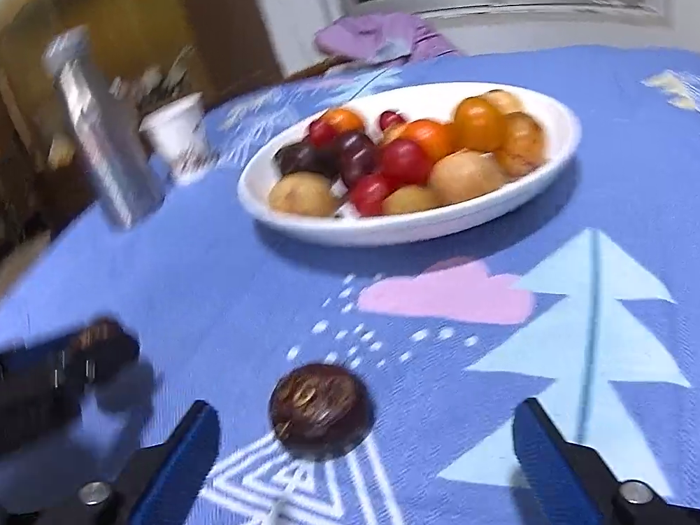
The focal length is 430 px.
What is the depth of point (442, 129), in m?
0.263
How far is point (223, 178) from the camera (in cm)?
42.3
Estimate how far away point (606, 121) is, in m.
0.332
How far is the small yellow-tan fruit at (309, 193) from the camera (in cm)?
26.9
